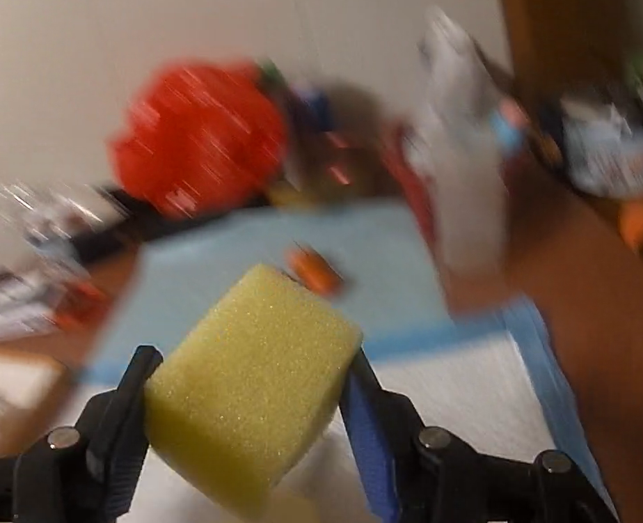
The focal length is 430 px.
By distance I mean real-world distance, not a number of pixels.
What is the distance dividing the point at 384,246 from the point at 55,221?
21.52 inches

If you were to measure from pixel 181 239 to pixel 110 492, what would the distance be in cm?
56.7

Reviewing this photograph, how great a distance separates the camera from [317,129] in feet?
2.32

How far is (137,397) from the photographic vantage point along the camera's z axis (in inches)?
3.69

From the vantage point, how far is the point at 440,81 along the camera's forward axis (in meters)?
0.49

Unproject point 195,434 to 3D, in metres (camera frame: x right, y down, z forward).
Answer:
(-0.029, 0.042, 0.095)

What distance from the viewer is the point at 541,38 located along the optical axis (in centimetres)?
61.2

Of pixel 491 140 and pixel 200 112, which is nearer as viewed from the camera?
pixel 491 140

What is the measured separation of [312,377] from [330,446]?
229 mm

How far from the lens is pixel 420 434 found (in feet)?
0.28

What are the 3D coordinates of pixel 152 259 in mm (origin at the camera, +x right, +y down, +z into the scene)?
(-249, -2, 602)

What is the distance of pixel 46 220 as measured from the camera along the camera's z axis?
0.64m

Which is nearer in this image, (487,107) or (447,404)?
(447,404)

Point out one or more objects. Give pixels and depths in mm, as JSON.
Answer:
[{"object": "yellow sponge", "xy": [254, 391], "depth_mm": 103}]

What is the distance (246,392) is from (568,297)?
38.4 cm

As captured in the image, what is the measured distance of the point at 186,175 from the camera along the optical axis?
605 mm

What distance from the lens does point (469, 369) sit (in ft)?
1.12

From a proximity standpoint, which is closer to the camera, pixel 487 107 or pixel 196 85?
pixel 487 107
